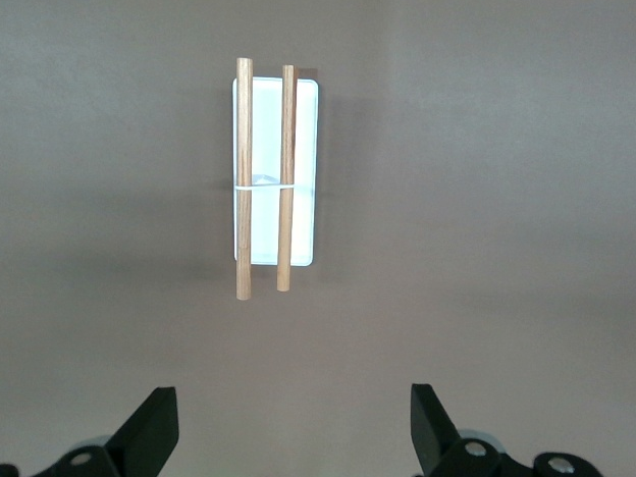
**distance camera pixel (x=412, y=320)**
56.6 centimeters.

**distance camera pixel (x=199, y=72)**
48.8 centimeters.

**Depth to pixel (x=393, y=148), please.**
51.1 centimeters.

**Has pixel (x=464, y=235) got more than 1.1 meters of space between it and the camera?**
Nope.

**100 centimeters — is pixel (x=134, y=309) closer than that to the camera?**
Yep.

